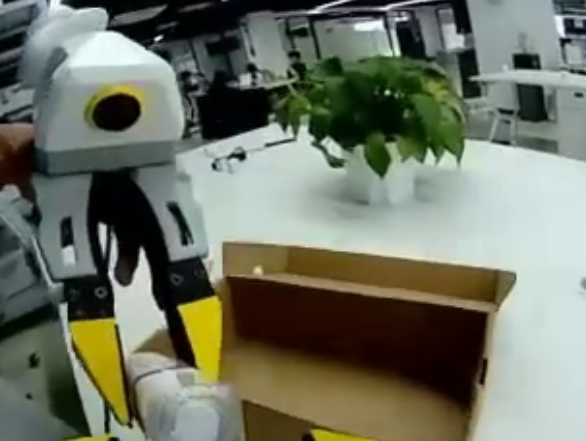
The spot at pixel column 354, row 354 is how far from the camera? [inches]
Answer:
16.5 inches
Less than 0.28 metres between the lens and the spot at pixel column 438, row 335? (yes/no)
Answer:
no
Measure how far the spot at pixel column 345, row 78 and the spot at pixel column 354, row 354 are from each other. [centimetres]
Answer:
45.9 centimetres
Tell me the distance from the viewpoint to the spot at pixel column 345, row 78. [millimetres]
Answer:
669 millimetres
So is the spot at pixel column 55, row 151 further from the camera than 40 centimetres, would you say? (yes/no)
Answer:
no
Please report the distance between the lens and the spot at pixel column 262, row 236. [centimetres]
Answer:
75.8 centimetres
